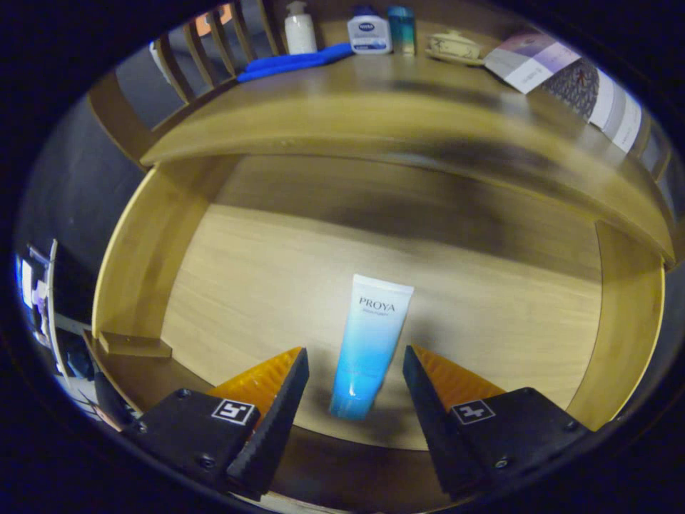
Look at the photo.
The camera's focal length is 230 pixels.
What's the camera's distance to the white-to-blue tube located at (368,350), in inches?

about 6.0 inches

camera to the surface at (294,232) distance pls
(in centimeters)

about 21.3 centimeters

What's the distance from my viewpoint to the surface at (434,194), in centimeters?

about 20.6 centimeters

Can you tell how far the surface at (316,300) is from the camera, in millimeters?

about 184 millimeters

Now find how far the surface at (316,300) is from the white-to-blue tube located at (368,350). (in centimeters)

about 6.3 centimeters

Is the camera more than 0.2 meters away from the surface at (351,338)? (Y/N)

N

